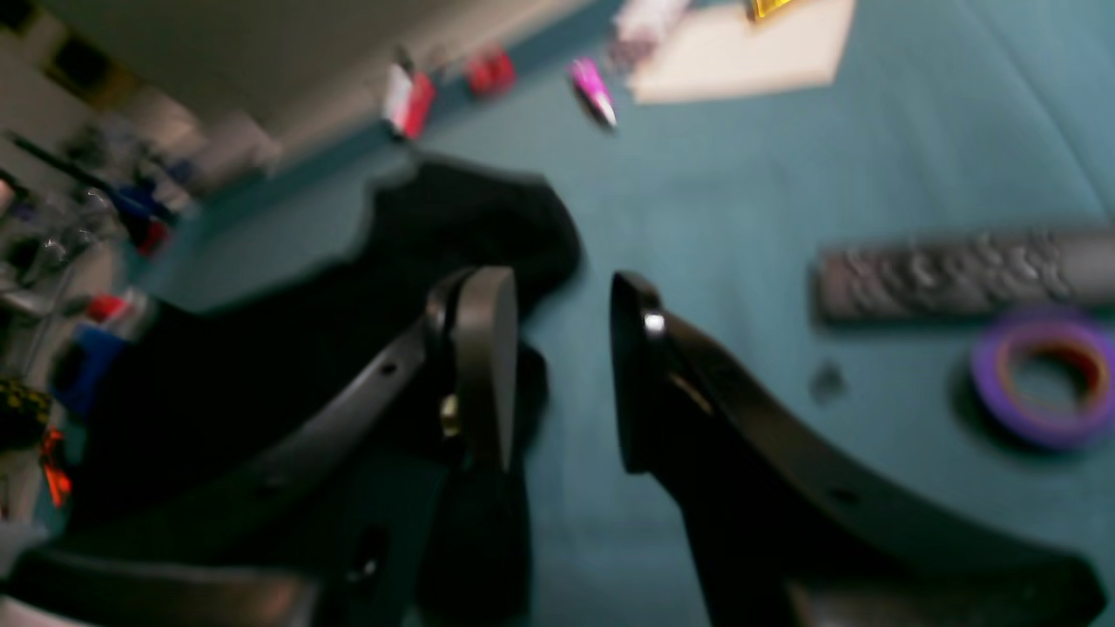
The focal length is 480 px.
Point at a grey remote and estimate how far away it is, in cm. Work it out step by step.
Location: (958, 271)
Edge pixels: (960, 232), (965, 317)
Size in pixels = sqrt((965 - 960)^2 + (317 - 232)^2) = 85 px
Actual size ≈ 3.8 cm
Depth = focal length * actual size / size in pixels = 480 * 3.8 / 85 = 21.5 cm
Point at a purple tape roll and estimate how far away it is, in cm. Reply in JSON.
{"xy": [1044, 380], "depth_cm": 18.6}
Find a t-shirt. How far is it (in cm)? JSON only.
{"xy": [262, 348], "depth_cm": 43.9}
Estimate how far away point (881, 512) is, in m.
0.05
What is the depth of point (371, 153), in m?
0.50
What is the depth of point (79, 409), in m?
0.57
